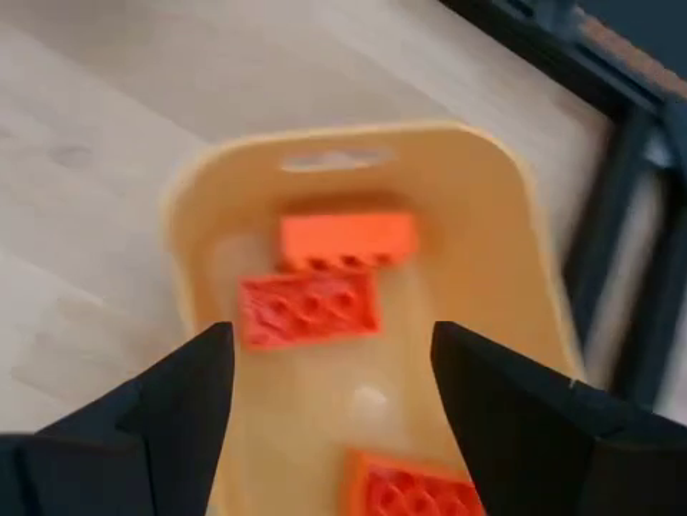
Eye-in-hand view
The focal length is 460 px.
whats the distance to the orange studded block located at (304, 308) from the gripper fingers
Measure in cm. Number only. 9.3
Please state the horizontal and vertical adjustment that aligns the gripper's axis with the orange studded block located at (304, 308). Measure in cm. 0.4 left and 3.5 down
